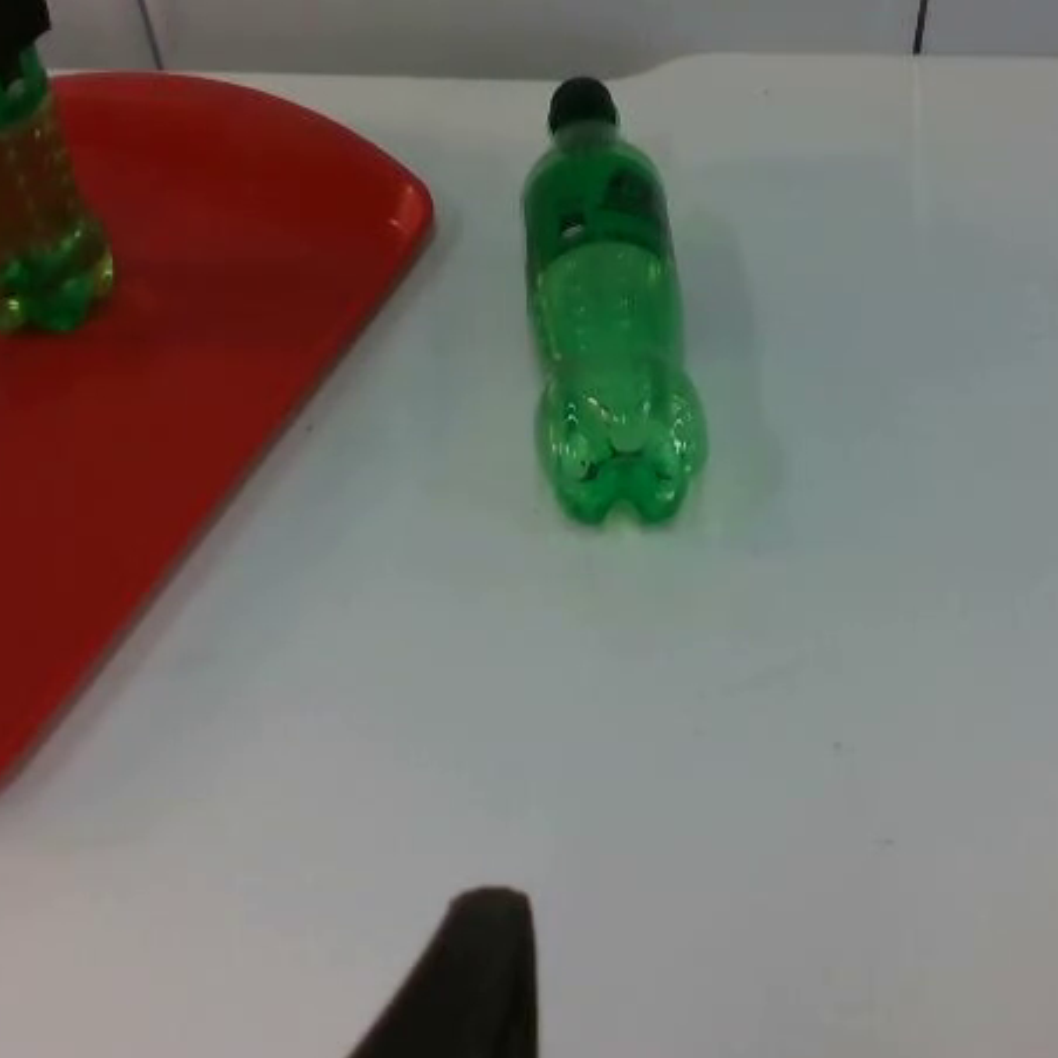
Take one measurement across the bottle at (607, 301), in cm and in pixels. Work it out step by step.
True size: about 5.7 cm
Endpoints: (529, 307), (680, 296)
Size in the image = sqrt((680 - 529)^2 + (307 - 296)^2) = 151 px
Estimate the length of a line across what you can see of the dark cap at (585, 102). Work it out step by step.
True size: about 2.6 cm
Endpoints: (551, 107), (611, 99)
Size in the image = sqrt((611 - 551)^2 + (107 - 99)^2) = 61 px
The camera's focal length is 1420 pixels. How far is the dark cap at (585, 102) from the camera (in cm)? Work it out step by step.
Distance = focal length * true size / size in the image = 1420 * 2.6 / 61 = 60.5 cm
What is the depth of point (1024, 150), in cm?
65.3
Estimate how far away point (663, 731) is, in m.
0.455
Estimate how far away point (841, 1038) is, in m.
0.387
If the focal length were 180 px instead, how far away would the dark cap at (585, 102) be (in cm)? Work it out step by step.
Distance = focal length * true size / size in the image = 180 * 2.6 / 61 = 7.7 cm
